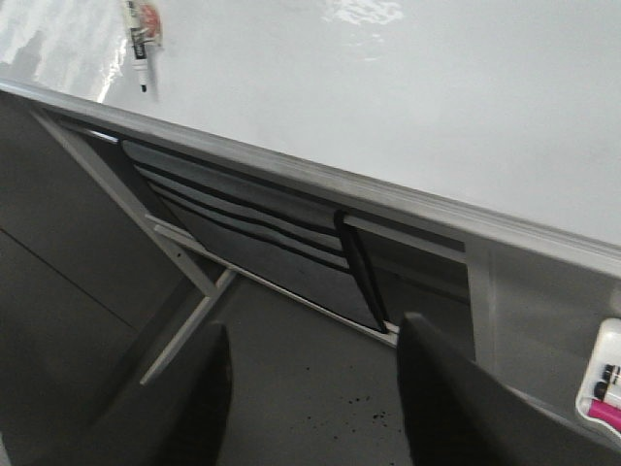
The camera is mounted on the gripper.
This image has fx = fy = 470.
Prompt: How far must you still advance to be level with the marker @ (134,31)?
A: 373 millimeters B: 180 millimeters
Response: A: 373 millimeters

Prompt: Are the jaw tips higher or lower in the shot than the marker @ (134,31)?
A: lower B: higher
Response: A: lower

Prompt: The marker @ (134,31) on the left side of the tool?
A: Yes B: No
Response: A: Yes

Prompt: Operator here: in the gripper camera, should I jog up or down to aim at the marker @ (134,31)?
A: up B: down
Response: A: up

